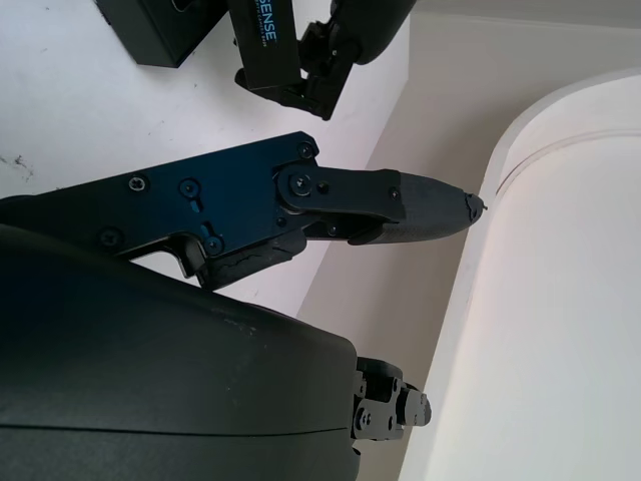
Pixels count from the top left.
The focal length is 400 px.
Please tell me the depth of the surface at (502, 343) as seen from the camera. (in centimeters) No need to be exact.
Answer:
73
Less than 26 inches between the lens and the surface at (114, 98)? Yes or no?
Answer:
yes
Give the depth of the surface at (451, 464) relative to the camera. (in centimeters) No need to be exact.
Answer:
65
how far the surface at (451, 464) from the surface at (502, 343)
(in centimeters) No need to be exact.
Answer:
23
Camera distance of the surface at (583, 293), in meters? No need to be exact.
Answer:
0.75
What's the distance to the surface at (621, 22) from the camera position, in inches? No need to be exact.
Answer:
37
